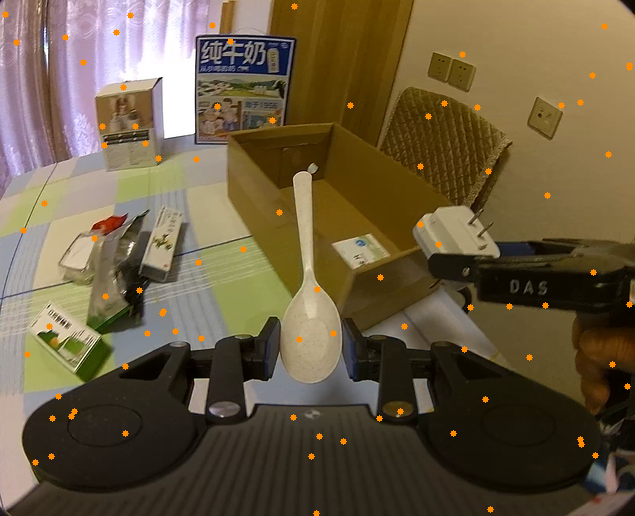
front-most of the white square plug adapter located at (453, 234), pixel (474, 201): white square plug adapter located at (453, 234)
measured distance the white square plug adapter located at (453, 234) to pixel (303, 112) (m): 0.79
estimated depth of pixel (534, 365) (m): 0.71
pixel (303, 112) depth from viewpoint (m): 0.85
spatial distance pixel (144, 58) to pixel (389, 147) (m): 1.21
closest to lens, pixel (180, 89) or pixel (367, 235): pixel (367, 235)
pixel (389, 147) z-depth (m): 0.95
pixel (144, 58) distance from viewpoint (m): 1.02
